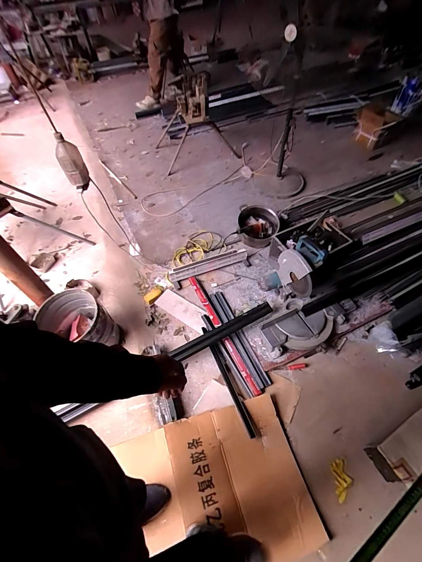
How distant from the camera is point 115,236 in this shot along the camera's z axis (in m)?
1.880

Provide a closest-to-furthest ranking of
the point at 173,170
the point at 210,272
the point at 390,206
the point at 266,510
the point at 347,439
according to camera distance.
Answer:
the point at 266,510
the point at 347,439
the point at 210,272
the point at 390,206
the point at 173,170

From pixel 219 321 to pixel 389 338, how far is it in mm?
888

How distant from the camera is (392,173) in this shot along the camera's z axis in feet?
7.491

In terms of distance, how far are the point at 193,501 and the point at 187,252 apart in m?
1.311

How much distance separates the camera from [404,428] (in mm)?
1112

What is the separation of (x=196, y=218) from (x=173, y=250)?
34.0 cm

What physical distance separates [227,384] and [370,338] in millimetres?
801

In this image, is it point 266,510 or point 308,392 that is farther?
point 308,392

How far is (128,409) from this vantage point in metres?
1.285

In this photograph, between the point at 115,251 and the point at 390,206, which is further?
the point at 390,206

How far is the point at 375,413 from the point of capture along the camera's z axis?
133.8 cm

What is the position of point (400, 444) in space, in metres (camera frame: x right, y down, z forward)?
(0.734, 0.636, 1.080)

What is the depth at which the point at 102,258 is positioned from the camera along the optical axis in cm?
178.6

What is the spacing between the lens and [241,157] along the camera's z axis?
2.575 meters

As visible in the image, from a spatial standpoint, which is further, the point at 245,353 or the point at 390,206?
the point at 390,206

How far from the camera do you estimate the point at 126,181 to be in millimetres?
2261

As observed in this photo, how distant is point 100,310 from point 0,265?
1.458 feet

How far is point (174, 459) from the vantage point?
1171mm

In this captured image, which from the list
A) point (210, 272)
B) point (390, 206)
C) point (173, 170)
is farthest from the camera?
point (173, 170)

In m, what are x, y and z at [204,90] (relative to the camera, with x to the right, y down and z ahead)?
(-0.051, -1.414, 2.071)

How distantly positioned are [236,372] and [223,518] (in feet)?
1.895

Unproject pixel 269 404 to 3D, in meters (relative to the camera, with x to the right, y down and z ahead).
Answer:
(0.279, 0.590, 1.326)
